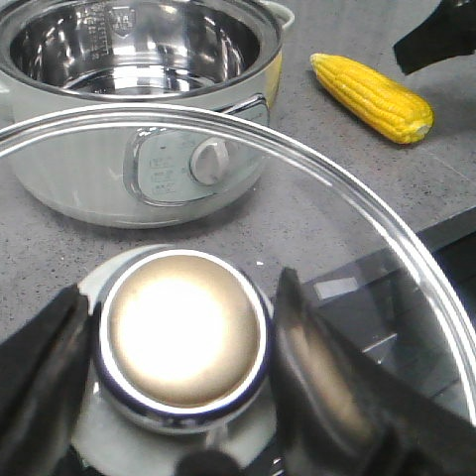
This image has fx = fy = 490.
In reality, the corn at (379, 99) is 50 mm wide.
